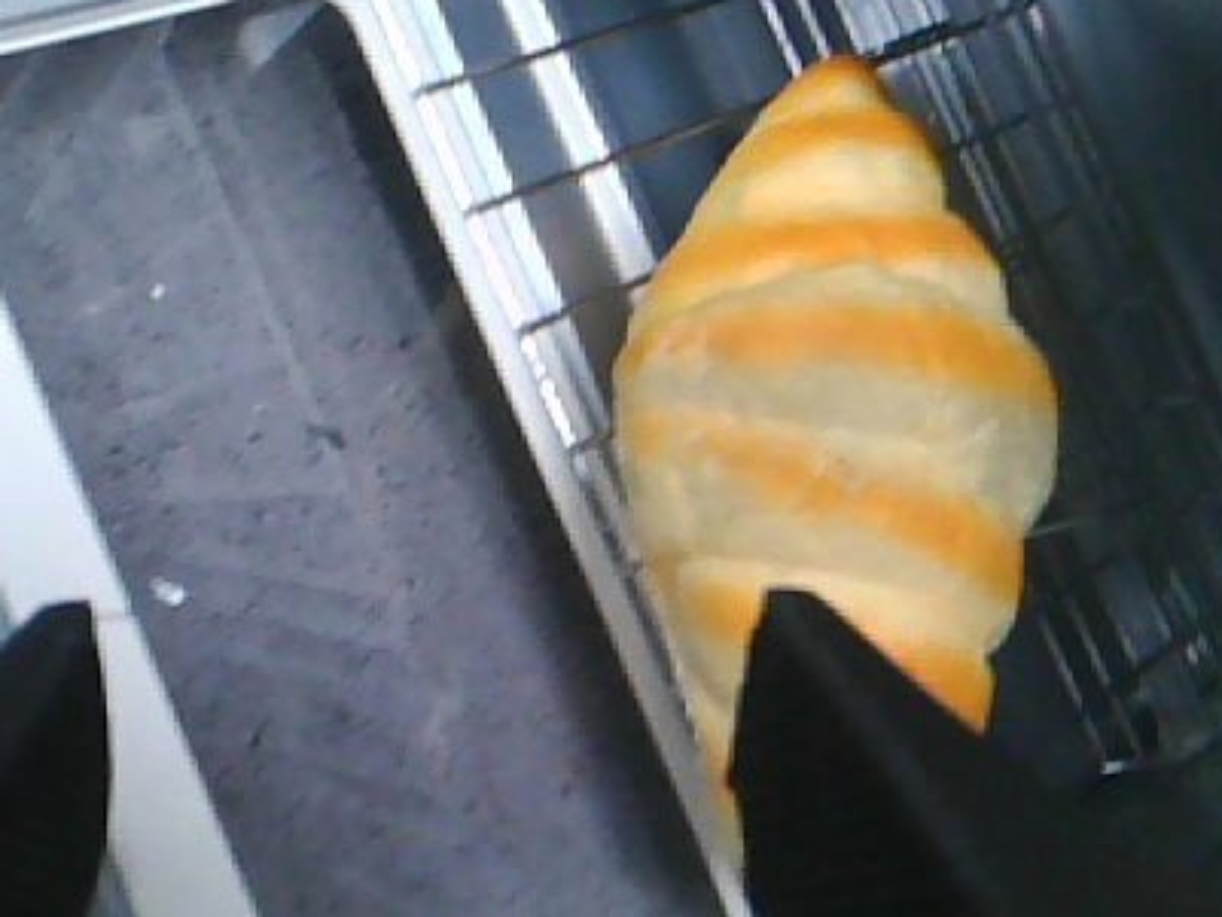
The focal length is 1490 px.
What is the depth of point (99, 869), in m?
0.11
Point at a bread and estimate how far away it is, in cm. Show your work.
Position in the image: (836, 400)
Opposite edges: (619, 446), (1047, 366)
Apparent span = √((1047 − 619)² + (446 − 366)²) = 435 px
Physical span ≈ 7.3 cm
Distance = focal length × physical span ÷ apparent span = 1490 × 7.3 ÷ 435 = 25.0 cm
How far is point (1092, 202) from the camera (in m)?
0.42
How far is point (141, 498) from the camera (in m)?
0.30
